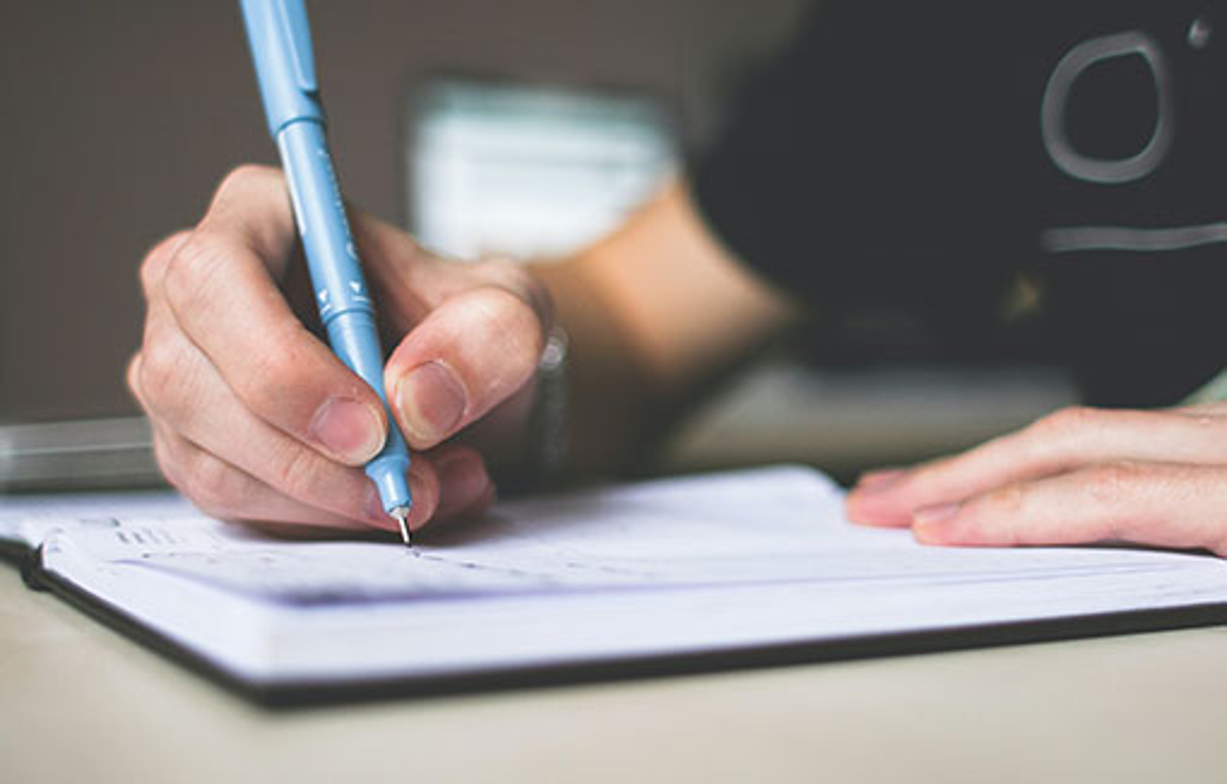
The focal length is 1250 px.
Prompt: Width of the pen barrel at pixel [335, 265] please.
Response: 0.9 cm

